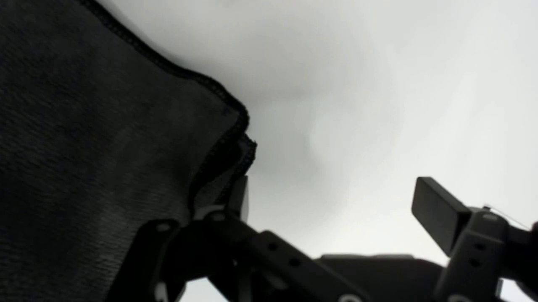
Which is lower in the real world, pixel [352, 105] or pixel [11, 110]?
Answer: pixel [352, 105]
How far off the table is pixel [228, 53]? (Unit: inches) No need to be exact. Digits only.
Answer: 0
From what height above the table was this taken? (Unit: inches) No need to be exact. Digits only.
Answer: 7
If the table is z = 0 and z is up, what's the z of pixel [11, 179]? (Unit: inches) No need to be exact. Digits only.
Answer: 1
